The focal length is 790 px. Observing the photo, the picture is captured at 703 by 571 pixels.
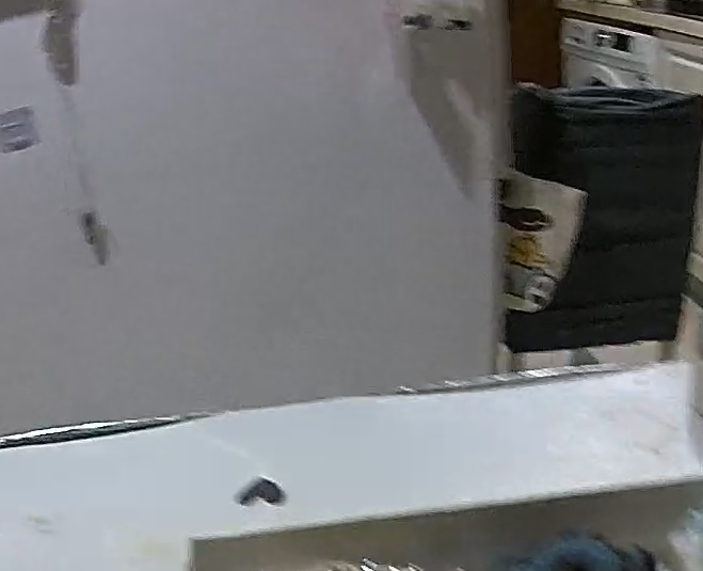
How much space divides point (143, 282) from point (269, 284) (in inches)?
7.25

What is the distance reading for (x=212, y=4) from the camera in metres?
1.013

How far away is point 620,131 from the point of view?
1240mm

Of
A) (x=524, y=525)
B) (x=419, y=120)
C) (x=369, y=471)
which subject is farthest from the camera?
(x=419, y=120)

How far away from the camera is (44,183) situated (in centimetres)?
105.4

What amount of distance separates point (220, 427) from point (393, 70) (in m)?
0.706

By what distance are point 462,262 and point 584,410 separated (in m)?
0.693

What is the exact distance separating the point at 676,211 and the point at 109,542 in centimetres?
119.2

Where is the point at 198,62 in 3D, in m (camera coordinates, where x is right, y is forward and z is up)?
(-0.191, 1.039, 0.308)

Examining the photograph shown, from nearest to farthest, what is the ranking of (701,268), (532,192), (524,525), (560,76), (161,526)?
(524,525)
(161,526)
(532,192)
(701,268)
(560,76)

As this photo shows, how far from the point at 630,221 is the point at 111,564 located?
1124mm

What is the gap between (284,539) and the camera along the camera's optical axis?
0.361 metres

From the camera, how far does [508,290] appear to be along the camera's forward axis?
4.310 ft

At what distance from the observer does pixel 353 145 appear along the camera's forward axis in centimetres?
112.3

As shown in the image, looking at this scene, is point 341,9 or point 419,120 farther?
point 419,120

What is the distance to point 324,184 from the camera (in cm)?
113.7

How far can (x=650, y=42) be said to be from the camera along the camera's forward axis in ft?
8.153

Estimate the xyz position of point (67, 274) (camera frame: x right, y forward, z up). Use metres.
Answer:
(-0.407, 1.109, 0.025)

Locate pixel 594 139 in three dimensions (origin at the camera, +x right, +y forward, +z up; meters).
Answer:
(0.395, 1.237, 0.250)

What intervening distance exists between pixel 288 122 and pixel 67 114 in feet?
0.984

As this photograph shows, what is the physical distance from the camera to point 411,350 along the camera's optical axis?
1.266 meters

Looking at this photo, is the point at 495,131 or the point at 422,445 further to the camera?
the point at 495,131

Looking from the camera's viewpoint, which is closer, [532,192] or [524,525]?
[524,525]
